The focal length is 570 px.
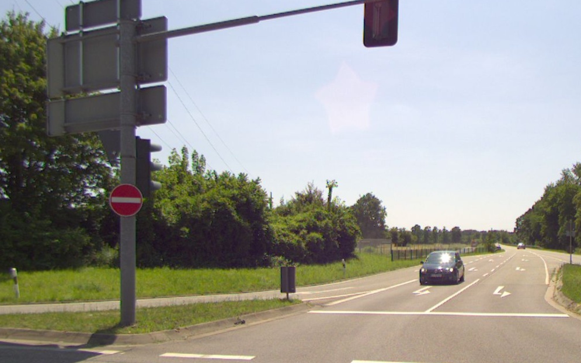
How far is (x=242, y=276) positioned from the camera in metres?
25.4

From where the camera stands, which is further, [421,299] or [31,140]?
[31,140]

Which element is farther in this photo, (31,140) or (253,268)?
(31,140)

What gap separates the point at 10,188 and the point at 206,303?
1798 centimetres

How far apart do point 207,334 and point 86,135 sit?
22.5 metres

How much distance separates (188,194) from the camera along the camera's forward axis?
3222 centimetres

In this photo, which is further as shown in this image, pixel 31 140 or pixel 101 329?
pixel 31 140

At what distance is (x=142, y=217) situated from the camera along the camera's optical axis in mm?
29993

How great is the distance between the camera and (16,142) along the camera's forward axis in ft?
84.9

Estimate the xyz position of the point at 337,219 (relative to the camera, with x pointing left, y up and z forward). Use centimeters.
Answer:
(-333, -251, 3985)

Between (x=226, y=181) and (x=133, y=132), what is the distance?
866 inches

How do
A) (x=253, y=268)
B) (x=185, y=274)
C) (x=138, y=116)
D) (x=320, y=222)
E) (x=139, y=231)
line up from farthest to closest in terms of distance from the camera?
(x=320, y=222)
(x=139, y=231)
(x=253, y=268)
(x=185, y=274)
(x=138, y=116)

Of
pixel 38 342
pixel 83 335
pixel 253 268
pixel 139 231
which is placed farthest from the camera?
pixel 139 231

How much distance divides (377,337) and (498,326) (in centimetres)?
304

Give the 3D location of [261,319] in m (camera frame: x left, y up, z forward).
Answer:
(0.62, -2.87, 12.39)

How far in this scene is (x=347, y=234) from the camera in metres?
41.4

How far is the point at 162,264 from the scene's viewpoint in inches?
1130

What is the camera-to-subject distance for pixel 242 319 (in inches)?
493

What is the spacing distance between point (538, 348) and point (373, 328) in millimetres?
3297

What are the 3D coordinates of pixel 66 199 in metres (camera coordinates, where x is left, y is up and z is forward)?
(11.13, -1.00, 30.76)

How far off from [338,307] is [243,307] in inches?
100

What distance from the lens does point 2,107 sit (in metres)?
28.6

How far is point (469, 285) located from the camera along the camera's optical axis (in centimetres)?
2113
